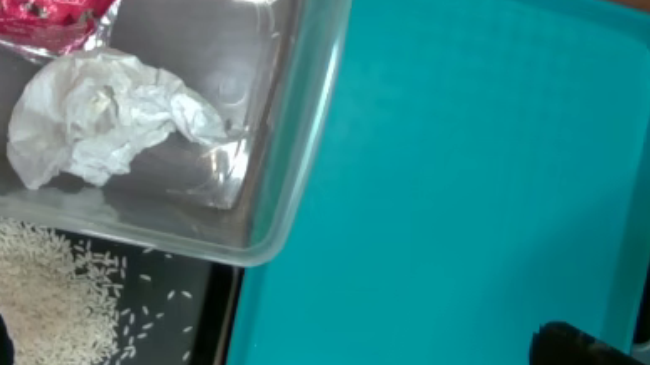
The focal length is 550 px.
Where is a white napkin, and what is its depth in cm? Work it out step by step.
Pixel: (101, 107)
Edge pixels: (6, 147), (183, 84)
Apparent span = sqrt((183 - 6)^2 + (147 - 84)^2) = 188 px
Real span ≈ 10.6 cm
Depth = focal length * real span / apparent span = 550 * 10.6 / 188 = 31.0 cm
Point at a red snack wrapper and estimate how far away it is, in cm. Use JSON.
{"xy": [39, 9], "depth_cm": 32.7}
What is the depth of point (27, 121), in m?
0.303
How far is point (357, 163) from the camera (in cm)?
38.6
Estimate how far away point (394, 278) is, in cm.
39.2
